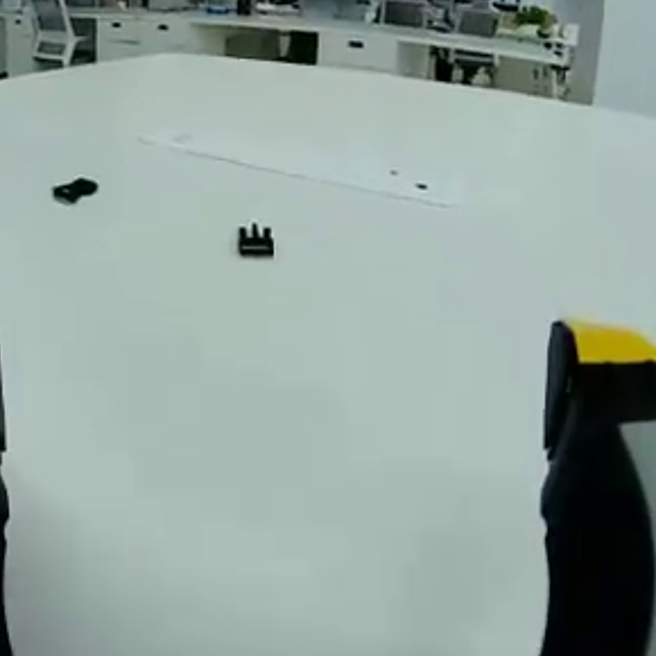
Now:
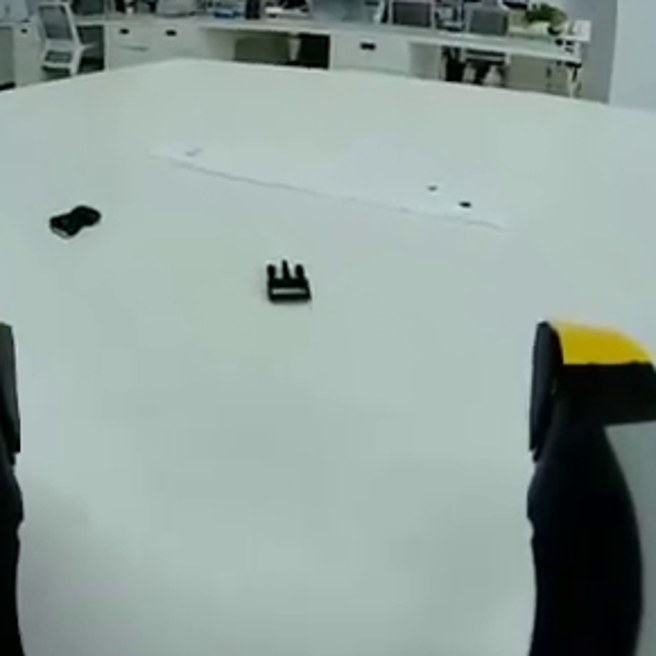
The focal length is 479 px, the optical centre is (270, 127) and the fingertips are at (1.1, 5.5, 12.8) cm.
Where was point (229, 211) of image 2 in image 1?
[214, 189]
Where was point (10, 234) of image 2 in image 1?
[11, 204]
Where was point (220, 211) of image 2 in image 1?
[206, 189]
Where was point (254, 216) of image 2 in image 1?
[237, 194]
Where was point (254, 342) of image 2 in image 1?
[239, 321]
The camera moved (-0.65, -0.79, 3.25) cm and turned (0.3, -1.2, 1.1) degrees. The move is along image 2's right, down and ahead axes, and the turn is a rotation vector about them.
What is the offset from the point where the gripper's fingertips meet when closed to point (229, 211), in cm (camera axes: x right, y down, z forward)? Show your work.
Same point in image 1: (214, 189)
Lens distortion: small
With the camera's turn undone = (214, 189) rotated by (-0.3, 1.2, -1.1) degrees = (225, 192)
Disparity in y = 192 - 211 = -19 px
Pixels from centre = 192 - 127 = 65 px
Depth = (focal length * move down - pixels from centre * move ahead) / disparity = (479 * (-0.79) - 65 * 3.25) / (-19) = (-378.41 - 211.25) / (-19) = -589.66 / (-19) = 31.0 cm
Right of the camera = (x - centre x) * depth / focal length = (229 - 270) * 31.0 / 479 = -2.7 cm
Down from the camera = (y - centre y) * depth / focal length = (211 - 127) * 31.0 / 479 = 5.4 cm
From the fingertips = (right, down, depth) - fingertips = (-2.7, 5.4, 31.0) - (1.1, 5.5, 12.8) = (-3.8, -0.1, 18.2) cm
Between the fingers? no
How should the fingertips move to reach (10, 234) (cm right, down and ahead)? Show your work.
Same point in image 1: (11, 204)
Lens distortion: too large to triangulate
Depth ≈ 25.4 cm
Right of the camera ≈ -15.8 cm
Down from the camera ≈ 6.5 cm
From the fingertips = (right, down, depth) - fingertips = (-15.8, 6.5, 25.4) - (1.1, 5.5, 12.8) = (-16.9, 1.0, 12.6) cm
Between the fingers? no
